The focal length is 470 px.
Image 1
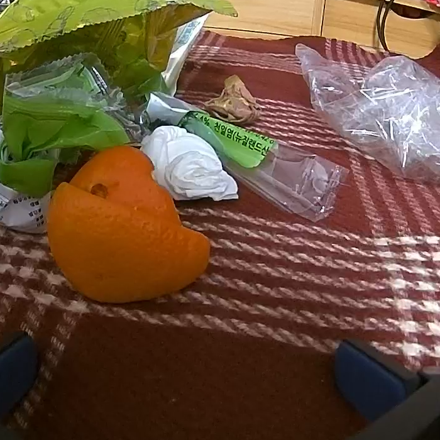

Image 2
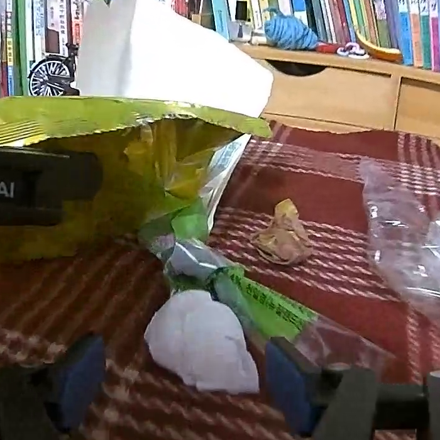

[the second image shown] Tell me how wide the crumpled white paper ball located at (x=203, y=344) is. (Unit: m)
0.035 m.
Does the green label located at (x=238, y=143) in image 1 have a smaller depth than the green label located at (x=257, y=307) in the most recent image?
Nope.
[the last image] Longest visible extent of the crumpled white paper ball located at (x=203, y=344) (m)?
0.052 m.
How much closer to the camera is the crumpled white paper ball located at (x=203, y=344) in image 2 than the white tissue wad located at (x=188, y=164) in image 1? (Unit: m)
0.033 m.
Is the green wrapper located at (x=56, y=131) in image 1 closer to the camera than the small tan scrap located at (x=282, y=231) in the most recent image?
Yep.
